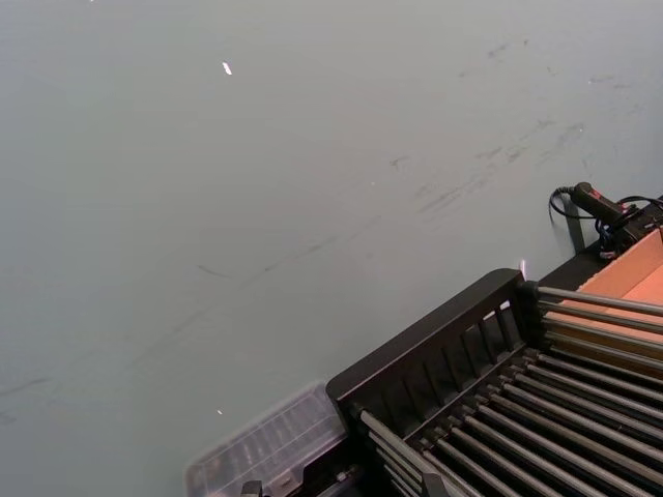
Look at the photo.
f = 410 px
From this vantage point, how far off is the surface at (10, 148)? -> Roughly 309 mm.
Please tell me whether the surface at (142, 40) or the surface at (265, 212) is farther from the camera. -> The surface at (265, 212).
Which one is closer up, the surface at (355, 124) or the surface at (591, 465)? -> The surface at (591, 465).
